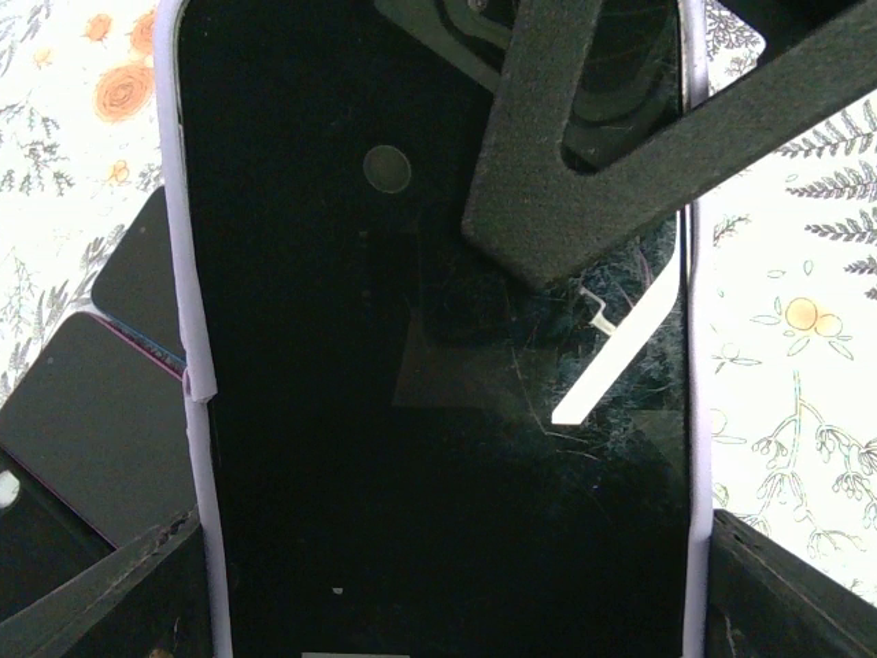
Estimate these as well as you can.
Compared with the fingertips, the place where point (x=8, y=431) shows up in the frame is higher.
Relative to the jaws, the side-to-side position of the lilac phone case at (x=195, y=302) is 4 cm to the left.
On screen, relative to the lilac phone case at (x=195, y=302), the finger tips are lower.
